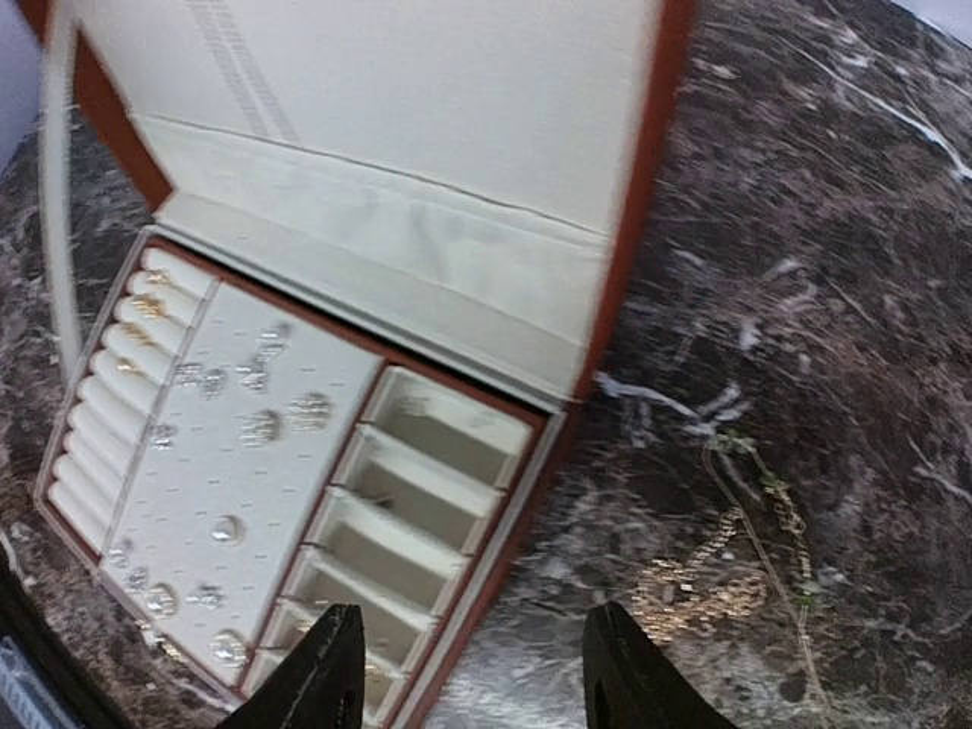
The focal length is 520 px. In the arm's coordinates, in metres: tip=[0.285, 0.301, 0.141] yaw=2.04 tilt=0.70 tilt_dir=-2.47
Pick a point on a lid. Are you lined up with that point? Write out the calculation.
Lid: pixel (416, 166)
Spot straight below the gripper: (512, 573)
Gap right in the picture ≈ -0.018 m
Gap up in the picture ≈ 0.115 m
Picture right, in the arm's axes = (cos(yaw), sin(yaw)) = (cos(2.04), sin(2.04)) = (-0.452, 0.892)
Picture up, in the arm's axes = (-sin(yaw), cos(yaw)) = (-0.892, -0.452)
Move = gap right × picture right + gap up × picture up = -0.018 × (-0.452, 0.892) + 0.115 × (-0.892, -0.452) = (-0.094, -0.068) m
Goal = tip + move = (0.285, 0.301) + (-0.094, -0.068) = (0.191, 0.233) m
Distance to move = √((-0.094)² + (-0.068)²) = 0.116 m
Lined up (within 0.02 m)? 0.116 ≥ 0.02, so no
